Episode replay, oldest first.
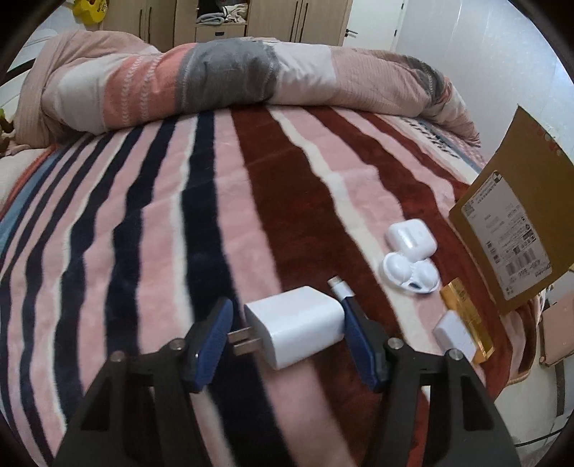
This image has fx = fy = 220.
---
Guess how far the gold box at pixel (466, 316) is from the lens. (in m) Somewhere near 0.139 metres.
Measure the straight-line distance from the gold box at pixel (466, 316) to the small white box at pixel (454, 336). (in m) The distance is about 0.030 metres.
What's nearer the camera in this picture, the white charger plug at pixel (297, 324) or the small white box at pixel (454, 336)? The white charger plug sits closer.
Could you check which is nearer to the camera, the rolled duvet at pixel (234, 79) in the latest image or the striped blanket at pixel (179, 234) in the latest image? The striped blanket.
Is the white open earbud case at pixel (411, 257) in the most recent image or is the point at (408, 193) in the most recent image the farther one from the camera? The point at (408, 193) in the most recent image is the more distant one.
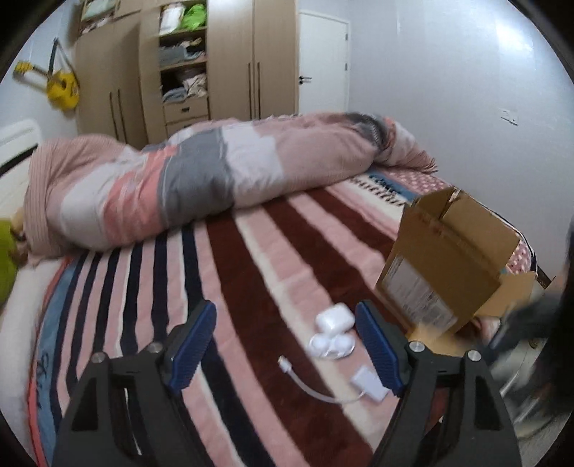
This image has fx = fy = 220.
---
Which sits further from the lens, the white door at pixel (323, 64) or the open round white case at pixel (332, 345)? The white door, I'd say.
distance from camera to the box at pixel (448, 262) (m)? The box at pixel (448, 262) sits about 0.192 metres away.
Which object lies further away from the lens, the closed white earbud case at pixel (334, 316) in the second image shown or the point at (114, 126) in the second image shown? It's the point at (114, 126) in the second image shown.
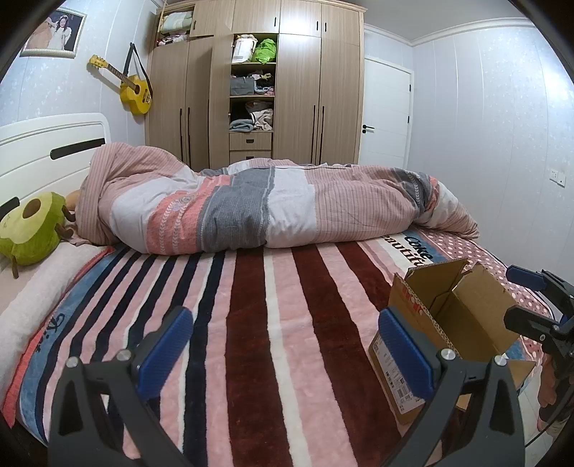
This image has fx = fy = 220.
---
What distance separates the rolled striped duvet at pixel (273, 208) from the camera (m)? 0.589 metres or so.
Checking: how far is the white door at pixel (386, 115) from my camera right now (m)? Around 2.286 metres.
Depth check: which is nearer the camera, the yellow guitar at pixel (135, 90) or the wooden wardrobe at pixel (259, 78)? The yellow guitar sits closer.
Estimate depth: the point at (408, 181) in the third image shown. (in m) 0.706 metres, roughly.
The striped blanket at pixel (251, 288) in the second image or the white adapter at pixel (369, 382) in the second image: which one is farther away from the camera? That would be the striped blanket.
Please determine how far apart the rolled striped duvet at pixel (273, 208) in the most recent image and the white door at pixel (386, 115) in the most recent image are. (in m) Looks like 2.668 metres.
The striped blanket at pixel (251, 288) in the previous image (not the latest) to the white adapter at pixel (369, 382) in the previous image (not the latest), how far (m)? My estimate is 0.232 metres.
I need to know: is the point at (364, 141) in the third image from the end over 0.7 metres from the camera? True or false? False.
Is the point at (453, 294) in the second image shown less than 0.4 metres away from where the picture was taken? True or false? True.
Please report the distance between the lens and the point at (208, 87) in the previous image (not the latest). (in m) Approximately 1.463 metres.
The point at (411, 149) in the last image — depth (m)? 2.491 metres, roughly.
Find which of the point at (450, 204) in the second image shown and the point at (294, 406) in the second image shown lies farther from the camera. The point at (450, 204) in the second image shown, it's more distant.
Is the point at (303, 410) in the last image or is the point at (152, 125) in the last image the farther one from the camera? The point at (152, 125) in the last image is the more distant one.
